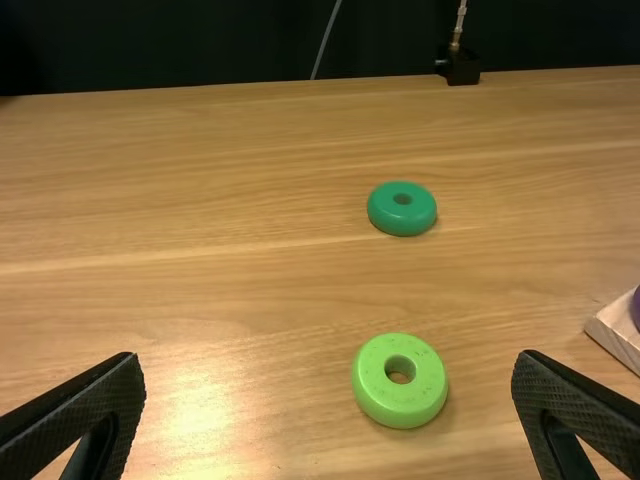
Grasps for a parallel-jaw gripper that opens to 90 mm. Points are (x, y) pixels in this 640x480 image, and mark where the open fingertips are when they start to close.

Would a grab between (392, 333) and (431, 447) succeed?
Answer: Yes

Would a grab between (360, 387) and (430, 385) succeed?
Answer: No

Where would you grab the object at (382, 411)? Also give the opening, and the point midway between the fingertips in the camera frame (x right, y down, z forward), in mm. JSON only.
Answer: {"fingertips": [[334, 365], [462, 408]], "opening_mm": 73, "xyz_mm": [41, 83, 218]}

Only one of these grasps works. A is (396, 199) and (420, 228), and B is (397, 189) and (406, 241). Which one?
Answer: B

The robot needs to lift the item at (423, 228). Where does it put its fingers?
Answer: [[354, 207], [447, 221]]

